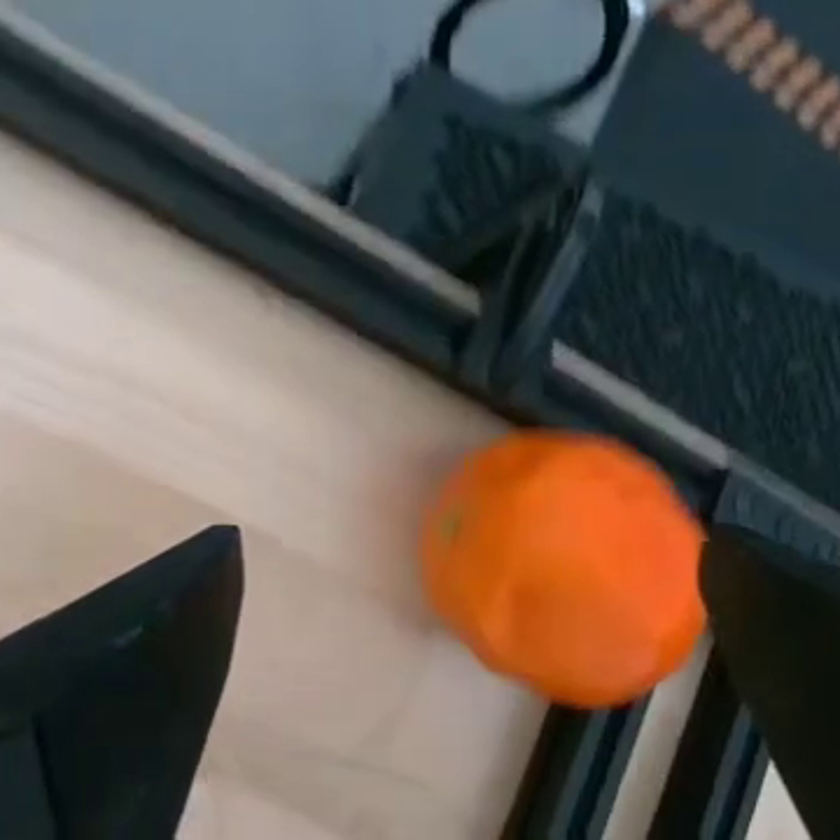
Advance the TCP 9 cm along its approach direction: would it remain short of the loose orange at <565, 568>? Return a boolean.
false
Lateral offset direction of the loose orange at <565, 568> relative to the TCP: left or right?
right
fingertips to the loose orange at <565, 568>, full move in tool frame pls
right by 3.1 cm, down by 4.2 cm and forward by 6.4 cm
